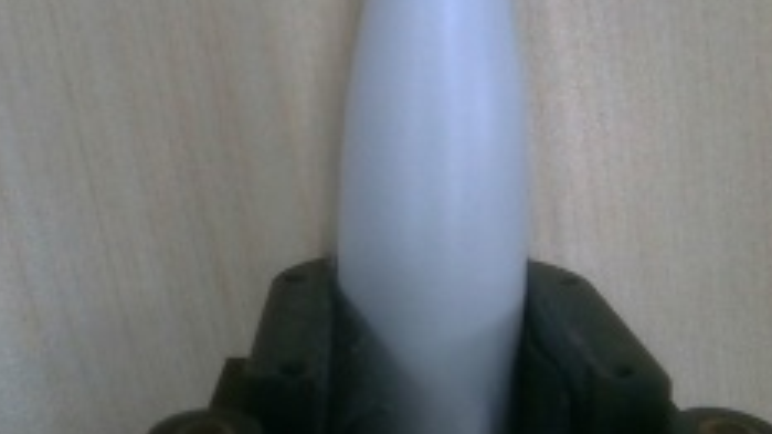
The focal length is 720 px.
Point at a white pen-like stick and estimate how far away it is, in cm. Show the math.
Position in the image: (432, 207)
Edges: (339, 268), (525, 268)
Size in the image = 525 − 339 = 186 px
Actual size ≈ 2.2 cm
Distance from the camera = focal length × actual size / size in the image = 720 × 2.2 / 186 = 8.5 cm
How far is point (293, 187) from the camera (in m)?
0.105
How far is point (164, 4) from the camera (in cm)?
9.8
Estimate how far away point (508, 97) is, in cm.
8.3
